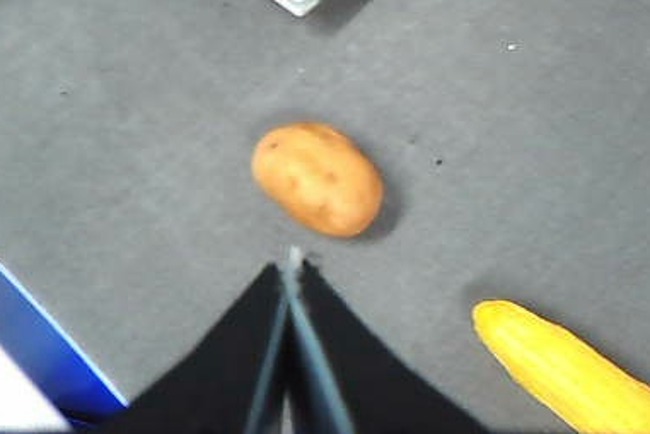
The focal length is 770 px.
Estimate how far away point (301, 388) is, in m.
0.107
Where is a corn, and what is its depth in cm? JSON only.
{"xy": [553, 364], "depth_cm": 42.8}
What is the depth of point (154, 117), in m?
0.565
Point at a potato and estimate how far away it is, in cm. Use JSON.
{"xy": [309, 168], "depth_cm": 48.0}
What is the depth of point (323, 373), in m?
0.091
